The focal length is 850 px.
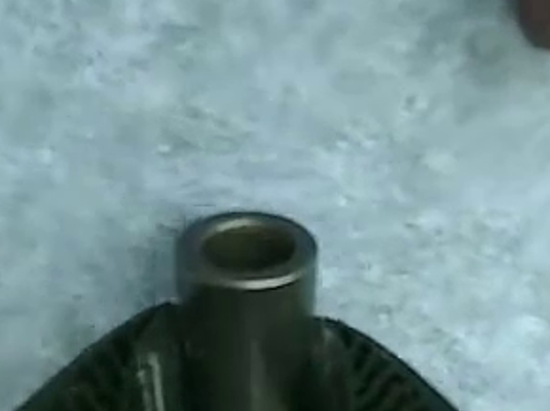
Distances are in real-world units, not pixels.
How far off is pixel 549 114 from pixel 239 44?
43 mm

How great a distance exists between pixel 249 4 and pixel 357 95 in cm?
1.9

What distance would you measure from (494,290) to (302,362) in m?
0.036

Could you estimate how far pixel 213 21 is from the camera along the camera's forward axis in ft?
0.331

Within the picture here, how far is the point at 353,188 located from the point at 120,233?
0.033 meters

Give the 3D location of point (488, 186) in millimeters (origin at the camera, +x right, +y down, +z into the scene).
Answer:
(30, -3, 120)

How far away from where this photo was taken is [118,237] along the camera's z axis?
12.0cm

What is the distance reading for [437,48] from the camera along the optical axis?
0.106 metres

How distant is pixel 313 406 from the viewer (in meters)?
0.118

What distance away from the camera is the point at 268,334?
108mm

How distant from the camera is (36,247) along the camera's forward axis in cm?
12.0

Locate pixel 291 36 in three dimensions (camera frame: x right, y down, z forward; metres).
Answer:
(0.002, -0.021, 0.103)

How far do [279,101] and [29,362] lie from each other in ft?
0.194

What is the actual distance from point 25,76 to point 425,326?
72 mm

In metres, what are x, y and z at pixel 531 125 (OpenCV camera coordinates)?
(0.035, -0.011, 0.114)

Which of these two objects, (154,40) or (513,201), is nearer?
(154,40)

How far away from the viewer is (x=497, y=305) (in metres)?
0.135

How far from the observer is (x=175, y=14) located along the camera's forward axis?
100 mm

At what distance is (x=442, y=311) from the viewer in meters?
0.135
